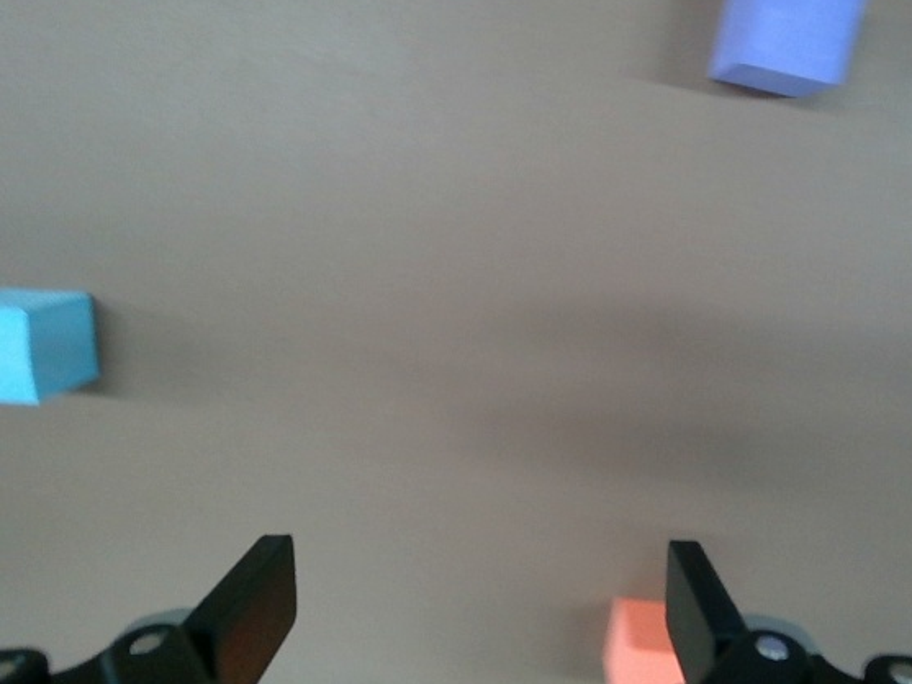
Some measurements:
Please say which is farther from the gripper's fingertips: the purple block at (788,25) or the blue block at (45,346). blue block
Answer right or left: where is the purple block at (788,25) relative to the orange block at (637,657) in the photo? right
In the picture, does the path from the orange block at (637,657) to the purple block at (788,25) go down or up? up
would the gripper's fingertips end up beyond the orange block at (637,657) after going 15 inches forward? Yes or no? Yes.
